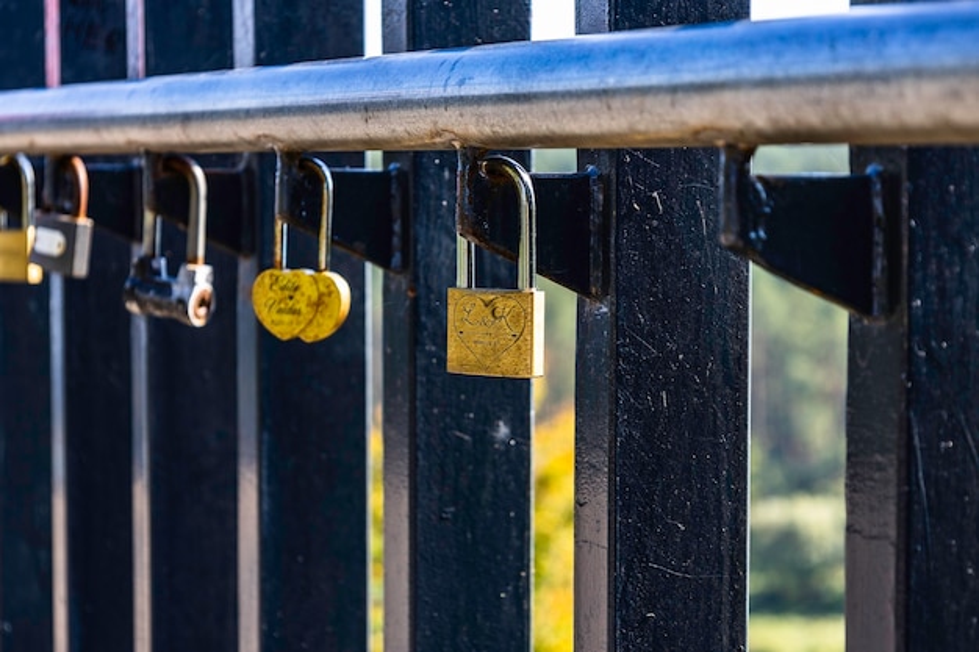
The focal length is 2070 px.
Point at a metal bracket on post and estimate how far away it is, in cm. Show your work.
Location: (817, 230)
Edges: (721, 186), (898, 269)
Size in pixels = sqrt((898 - 721)^2 + (269 - 186)^2) = 195 px
Real size ≈ 6.9 cm
Depth = focal length * real size / size in pixels = 2070 * 6.9 / 195 = 73.2 cm
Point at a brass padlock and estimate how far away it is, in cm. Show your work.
Location: (499, 310)
Edges: (491, 376), (513, 161)
Size in pixels = sqrt((513 - 491)^2 + (376 - 161)^2) = 216 px
Real size ≈ 8.5 cm
Depth = focal length * real size / size in pixels = 2070 * 8.5 / 216 = 81.5 cm
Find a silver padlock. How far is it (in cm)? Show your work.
Location: (154, 265)
Edges: (171, 318), (177, 155)
Size in pixels = sqrt((177 - 171)^2 + (318 - 155)^2) = 163 px
Real size ≈ 7.7 cm
Depth = focal length * real size / size in pixels = 2070 * 7.7 / 163 = 97.8 cm
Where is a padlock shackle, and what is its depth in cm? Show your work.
Location: (524, 218)
Edges: (471, 286), (516, 163)
Size in pixels = sqrt((516 - 471)^2 + (286 - 163)^2) = 131 px
Real size ≈ 5.1 cm
Depth = focal length * real size / size in pixels = 2070 * 5.1 / 131 = 80.6 cm
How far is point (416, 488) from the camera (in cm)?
93.2
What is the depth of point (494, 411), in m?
0.932
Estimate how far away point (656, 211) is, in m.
0.823
